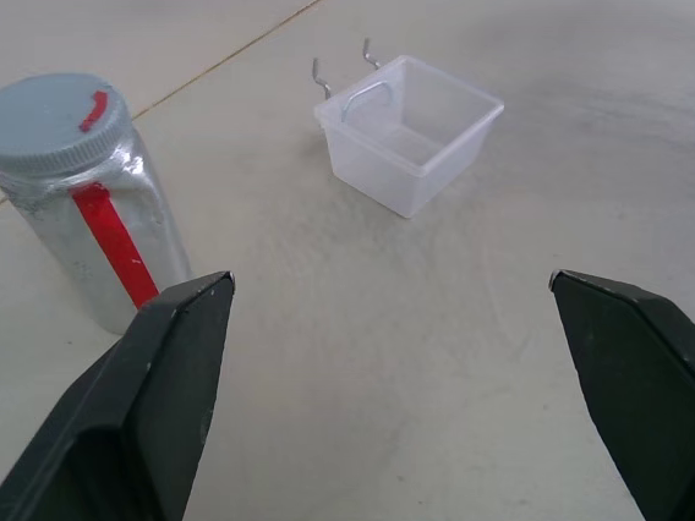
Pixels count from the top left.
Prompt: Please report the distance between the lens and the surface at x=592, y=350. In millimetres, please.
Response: 87 millimetres

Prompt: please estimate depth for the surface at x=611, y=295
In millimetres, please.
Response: 82 millimetres

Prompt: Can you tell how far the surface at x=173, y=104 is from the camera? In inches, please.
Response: 12.6 inches

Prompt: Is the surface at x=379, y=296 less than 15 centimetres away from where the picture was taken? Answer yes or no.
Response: No

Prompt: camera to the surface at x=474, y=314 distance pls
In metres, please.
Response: 0.229 metres

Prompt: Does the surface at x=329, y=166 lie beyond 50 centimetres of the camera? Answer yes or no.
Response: No

